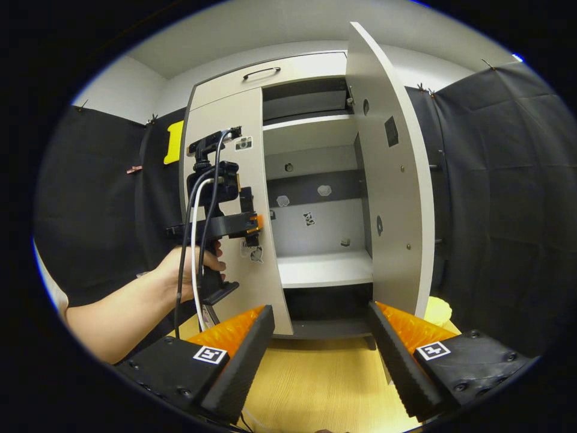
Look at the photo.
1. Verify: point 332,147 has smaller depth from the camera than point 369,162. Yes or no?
no
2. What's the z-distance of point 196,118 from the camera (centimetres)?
42.1 centimeters
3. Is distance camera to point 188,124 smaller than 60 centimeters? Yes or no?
yes
